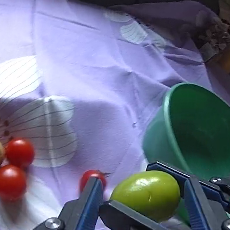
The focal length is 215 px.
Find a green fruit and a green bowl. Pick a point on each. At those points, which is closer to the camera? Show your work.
Green fruit: at (146, 194), depth: about 12.0 cm
Green bowl: at (208, 131), depth: about 36.2 cm
Comparison: 12.0 < 36.2
Answer: green fruit
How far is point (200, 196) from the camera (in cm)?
9.8
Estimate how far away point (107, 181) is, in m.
0.219
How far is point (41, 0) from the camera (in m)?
0.336
